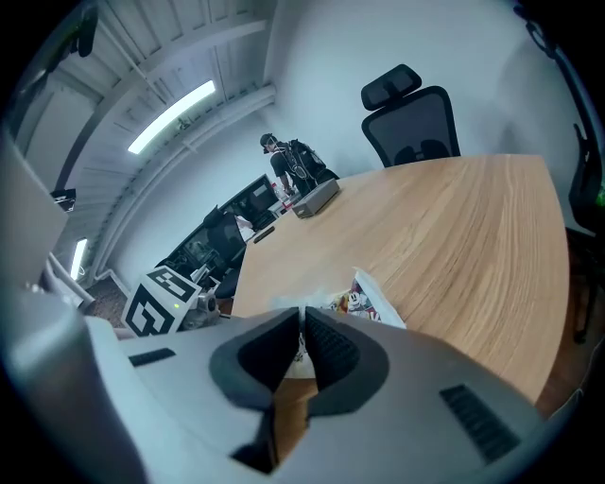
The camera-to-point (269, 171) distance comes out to 2.8 m.
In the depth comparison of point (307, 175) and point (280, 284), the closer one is point (280, 284).
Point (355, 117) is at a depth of 1.2 m.
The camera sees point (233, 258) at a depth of 1.3 m.
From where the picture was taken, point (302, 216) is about 0.7 m away.
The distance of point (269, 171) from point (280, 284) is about 2.9 m.
